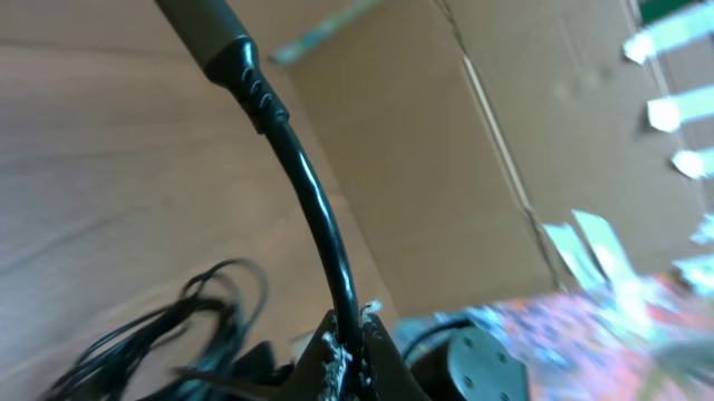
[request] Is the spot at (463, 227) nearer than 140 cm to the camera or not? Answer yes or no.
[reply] yes
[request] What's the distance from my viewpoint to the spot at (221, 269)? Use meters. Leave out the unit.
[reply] 0.627
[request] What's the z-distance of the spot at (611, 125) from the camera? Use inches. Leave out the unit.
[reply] 29.3
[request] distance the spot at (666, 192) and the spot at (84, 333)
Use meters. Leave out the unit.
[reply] 1.034
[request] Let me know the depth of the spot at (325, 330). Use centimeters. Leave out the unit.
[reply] 8.0
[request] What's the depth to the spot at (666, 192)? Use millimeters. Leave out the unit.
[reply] 742
